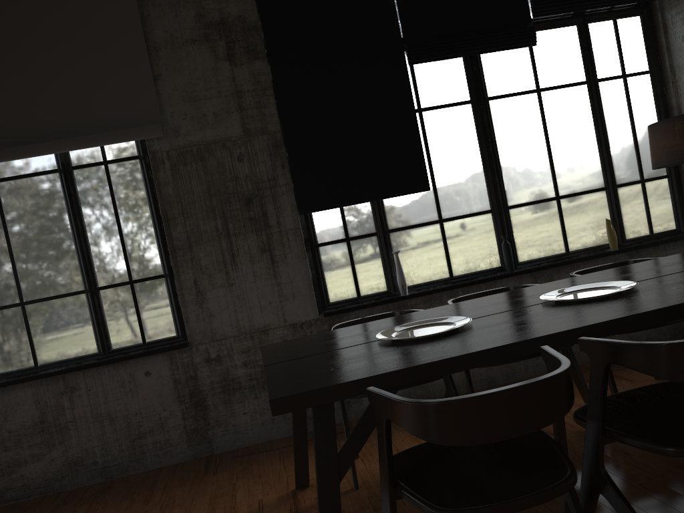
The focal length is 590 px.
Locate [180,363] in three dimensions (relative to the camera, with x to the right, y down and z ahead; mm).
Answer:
(-1382, 751, 5050)

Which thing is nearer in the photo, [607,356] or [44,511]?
[607,356]

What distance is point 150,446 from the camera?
5025mm

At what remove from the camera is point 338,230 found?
5347 millimetres

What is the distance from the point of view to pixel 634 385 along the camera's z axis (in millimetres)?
4727

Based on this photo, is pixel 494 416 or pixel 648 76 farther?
pixel 648 76

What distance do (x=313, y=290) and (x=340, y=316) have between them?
0.35 meters

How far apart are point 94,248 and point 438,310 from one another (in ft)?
9.80

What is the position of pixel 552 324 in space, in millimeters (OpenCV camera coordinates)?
(968, 227, 2728)

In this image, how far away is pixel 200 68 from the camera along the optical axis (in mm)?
5035

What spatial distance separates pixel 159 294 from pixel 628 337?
4399 mm

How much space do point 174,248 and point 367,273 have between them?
1710 mm

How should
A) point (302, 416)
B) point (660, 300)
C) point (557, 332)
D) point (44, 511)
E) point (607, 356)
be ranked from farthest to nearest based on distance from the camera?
point (44, 511), point (302, 416), point (660, 300), point (557, 332), point (607, 356)

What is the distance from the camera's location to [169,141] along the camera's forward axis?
501cm

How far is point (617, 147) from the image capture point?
5.77 m

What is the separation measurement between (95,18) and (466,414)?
459 centimetres

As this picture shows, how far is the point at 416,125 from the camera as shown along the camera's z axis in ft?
17.6

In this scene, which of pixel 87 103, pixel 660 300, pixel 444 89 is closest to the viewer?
pixel 660 300

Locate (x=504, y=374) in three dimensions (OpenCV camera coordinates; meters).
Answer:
(1.52, 0.92, 5.52)

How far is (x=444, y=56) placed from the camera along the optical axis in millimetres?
5362

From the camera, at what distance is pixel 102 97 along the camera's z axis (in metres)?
4.88

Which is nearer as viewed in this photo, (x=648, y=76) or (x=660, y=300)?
(x=660, y=300)

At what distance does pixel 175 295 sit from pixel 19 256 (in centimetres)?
130
